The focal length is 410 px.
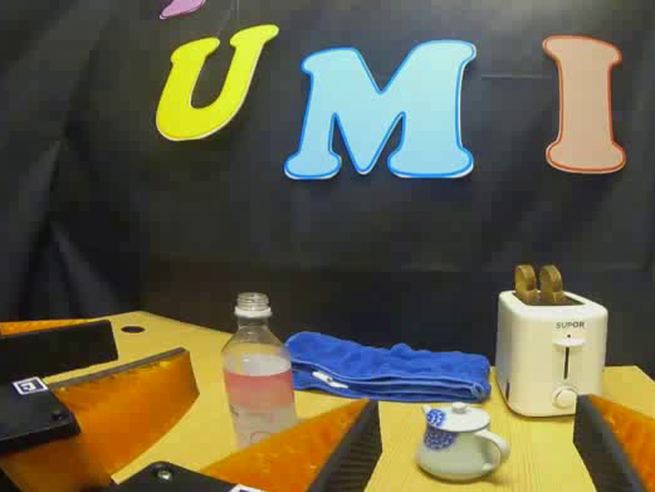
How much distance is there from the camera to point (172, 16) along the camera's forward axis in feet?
2.937

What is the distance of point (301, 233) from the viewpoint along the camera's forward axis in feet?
2.482

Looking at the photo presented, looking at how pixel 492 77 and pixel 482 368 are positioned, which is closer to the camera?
pixel 482 368

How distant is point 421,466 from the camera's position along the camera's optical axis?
1.110ft

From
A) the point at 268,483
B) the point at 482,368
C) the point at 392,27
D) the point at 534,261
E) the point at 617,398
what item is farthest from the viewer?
the point at 392,27

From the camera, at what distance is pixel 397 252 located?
69.3 centimetres

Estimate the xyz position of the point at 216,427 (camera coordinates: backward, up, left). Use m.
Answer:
(-0.456, -0.252, 0.161)

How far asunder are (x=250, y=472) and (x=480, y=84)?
2.428 ft

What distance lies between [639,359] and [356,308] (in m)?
0.538

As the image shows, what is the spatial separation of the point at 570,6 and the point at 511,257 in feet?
2.073

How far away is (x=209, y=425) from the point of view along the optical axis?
457mm

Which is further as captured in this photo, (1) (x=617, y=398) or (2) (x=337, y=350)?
(2) (x=337, y=350)

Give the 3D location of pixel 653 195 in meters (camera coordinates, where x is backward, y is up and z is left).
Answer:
(-0.538, 0.103, -0.569)

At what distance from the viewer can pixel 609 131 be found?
0.567 meters

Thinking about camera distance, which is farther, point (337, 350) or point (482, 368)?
point (337, 350)

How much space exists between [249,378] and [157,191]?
0.690 meters

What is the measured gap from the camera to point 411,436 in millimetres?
420

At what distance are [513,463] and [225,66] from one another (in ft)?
3.130

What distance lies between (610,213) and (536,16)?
492 millimetres

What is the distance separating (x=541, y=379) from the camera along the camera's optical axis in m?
0.409

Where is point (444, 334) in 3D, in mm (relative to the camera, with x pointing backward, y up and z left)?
(-676, -179, -199)

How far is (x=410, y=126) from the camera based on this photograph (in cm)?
67.9

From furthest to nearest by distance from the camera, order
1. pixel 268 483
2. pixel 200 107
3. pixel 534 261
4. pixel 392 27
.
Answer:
pixel 200 107 > pixel 392 27 > pixel 534 261 > pixel 268 483
